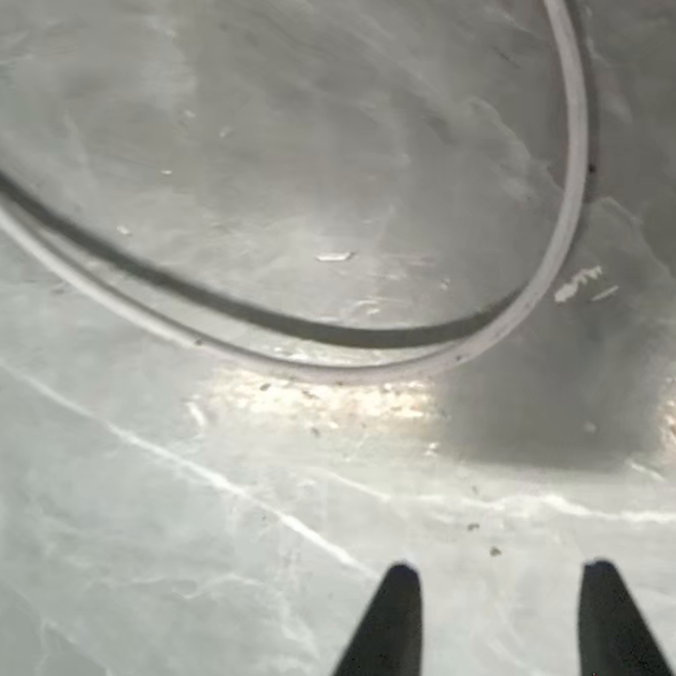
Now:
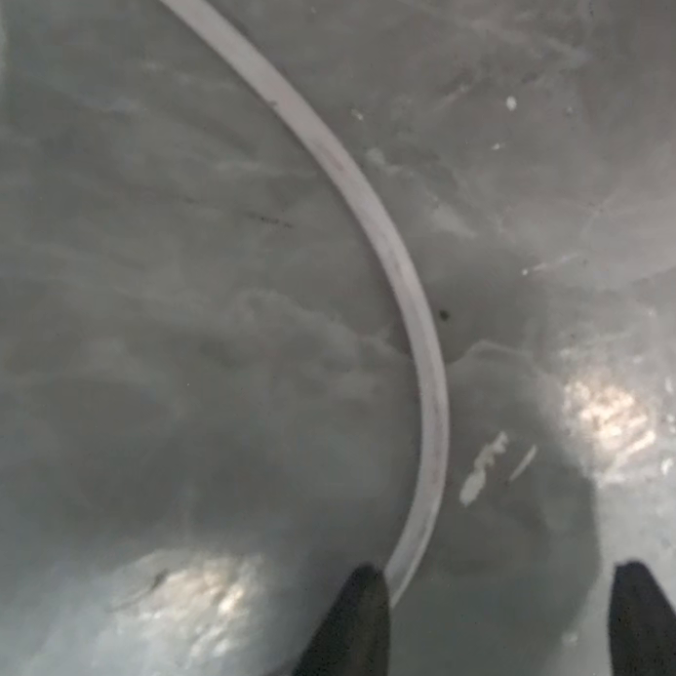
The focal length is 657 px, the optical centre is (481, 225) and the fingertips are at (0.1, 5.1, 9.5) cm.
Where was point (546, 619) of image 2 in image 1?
[580, 405]
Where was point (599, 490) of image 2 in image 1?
[648, 336]
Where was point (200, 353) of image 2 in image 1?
[430, 124]
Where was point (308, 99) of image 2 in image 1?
out of view
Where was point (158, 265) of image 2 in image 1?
[427, 57]
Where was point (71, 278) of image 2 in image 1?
[373, 43]
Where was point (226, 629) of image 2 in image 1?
[379, 303]
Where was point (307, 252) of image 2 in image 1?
[520, 88]
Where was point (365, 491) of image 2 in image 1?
[496, 261]
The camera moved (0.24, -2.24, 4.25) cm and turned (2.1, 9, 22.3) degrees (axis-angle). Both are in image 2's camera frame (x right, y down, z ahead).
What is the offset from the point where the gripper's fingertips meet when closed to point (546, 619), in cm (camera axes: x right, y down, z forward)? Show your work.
Match in image 1: (580, 405)
Lens distortion: small
Corrected for the turn = (580, 405) rotated by (-2.1, -9, -22.3) degrees = (544, 396)
Disparity in y = 396 − 619 = -223 px
Pixels from centre = 396 − 225 = 171 px
Depth = (focal length × move down − pixels from centre × move ahead) ÷ disparity = (657 × (-2.24) − 171 × 4.25) ÷ (-223) = (-1471.68 − 726.75) ÷ (-223) = -2198.43 ÷ (-223) = 9.9 cm
Right of the camera ≈ 1.0 cm
Down from the camera ≈ 5.6 cm
Offset = (right, down, depth) − fingertips = (1.0, 5.6, 9.9) − (0.1, 5.1, 9.5) = (0.9, 0.5, 0.4) cm
Between the fingers? yes
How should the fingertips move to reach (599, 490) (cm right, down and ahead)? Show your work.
Match in image 1: (648, 336)
Lens distortion: small
Corrected for the turn = (648, 336) rotated by (-2.1, -9, -22.3) degrees = (578, 306)
Disparity in y = 306 − 490 = -184 px
Pixels from centre = 306 − 225 = 81 px
Depth = (focal length × move down − pixels from centre × move ahead) ÷ disparity = (657 × (-2.24) − 81 × 4.25) ÷ (-184) = (-1471.68 − 344.25) ÷ (-184) = -1815.93 ÷ (-184) = 9.9 cm
Right of the camera ≈ 1.8 cm
Down from the camera ≈ 3.7 cm
Offset = (right, down, depth) − fingertips = (1.8, 3.7, 9.9) − (0.1, 5.1, 9.5) = (1.7, -1.4, 0.4) cm
Between the fingers? maybe
